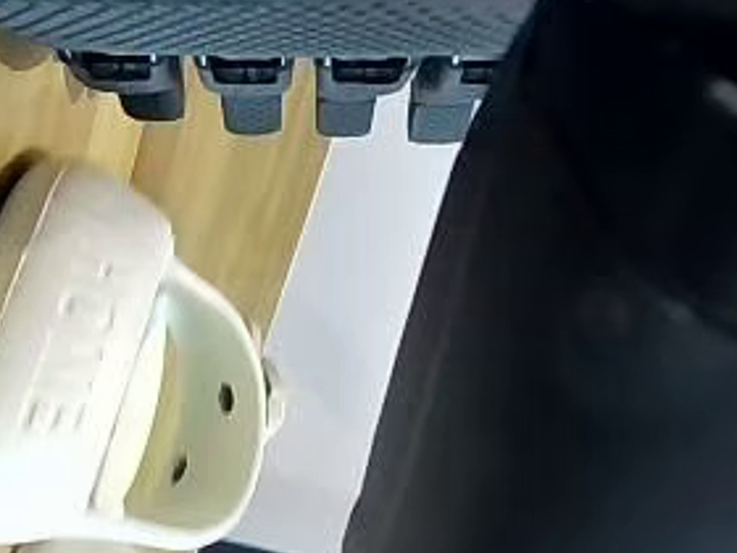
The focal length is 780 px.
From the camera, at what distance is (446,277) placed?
6.7 cm

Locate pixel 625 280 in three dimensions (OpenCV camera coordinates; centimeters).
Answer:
(1.6, 0.0, 5.1)

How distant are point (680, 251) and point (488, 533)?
2.7 centimetres

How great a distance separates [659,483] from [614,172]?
21 mm

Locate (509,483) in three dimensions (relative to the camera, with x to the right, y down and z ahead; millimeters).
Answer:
(10, 15, 61)

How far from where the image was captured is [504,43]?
68 millimetres

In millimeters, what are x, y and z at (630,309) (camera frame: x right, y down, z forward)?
(17, 2, 52)

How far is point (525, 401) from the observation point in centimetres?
5.9

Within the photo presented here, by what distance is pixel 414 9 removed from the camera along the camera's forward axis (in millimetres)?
63

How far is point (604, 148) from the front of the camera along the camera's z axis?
0.05 meters

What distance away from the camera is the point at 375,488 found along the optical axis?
3.18 inches

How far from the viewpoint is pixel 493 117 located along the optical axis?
0.198 feet

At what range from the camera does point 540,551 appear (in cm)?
6.0

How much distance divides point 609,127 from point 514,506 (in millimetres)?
29

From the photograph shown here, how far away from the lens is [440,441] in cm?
6.7
